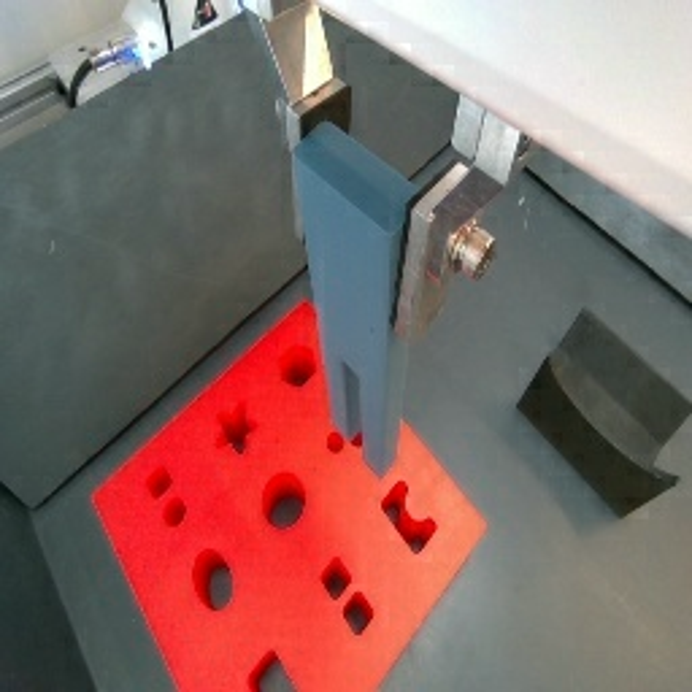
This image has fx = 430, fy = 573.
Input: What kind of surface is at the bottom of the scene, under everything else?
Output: A smooth, dark grey floor
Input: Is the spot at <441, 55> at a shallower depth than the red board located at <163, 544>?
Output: yes
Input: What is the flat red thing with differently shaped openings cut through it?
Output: A board with shaped holes
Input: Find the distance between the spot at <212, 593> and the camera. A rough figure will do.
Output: 36 cm
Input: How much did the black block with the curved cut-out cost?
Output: Can't tell from the photo
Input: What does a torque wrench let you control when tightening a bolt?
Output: How much turning force is applied
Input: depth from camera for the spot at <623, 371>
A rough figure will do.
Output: 43 cm
